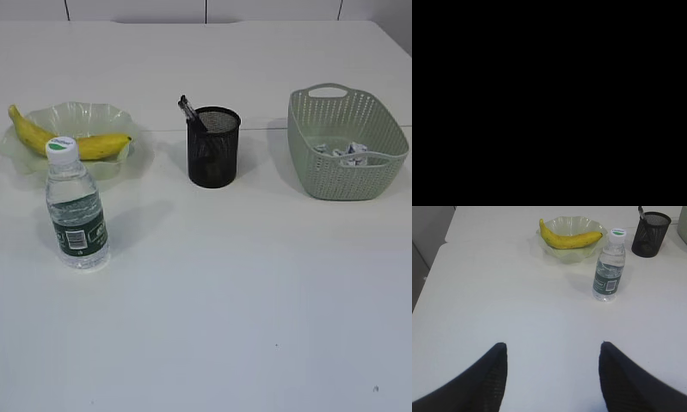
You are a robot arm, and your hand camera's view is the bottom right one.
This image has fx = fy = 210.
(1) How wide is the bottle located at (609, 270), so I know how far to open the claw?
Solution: 5.8 centimeters
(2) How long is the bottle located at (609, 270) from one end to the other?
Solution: 17.8 centimeters
